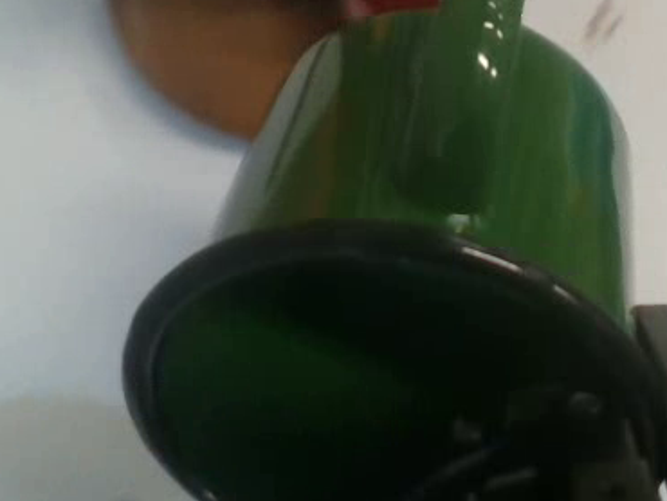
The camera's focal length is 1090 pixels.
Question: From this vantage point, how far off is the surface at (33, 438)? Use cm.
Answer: It's 44.4 centimetres away.

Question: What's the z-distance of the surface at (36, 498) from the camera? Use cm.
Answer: About 44.2 centimetres from the camera.

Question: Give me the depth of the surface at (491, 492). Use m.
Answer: About 0.131 metres.

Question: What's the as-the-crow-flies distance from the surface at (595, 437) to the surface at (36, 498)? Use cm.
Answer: Straight line: 34.9 centimetres.

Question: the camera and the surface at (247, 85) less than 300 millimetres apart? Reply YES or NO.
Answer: NO

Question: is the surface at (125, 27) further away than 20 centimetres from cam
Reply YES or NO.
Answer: YES

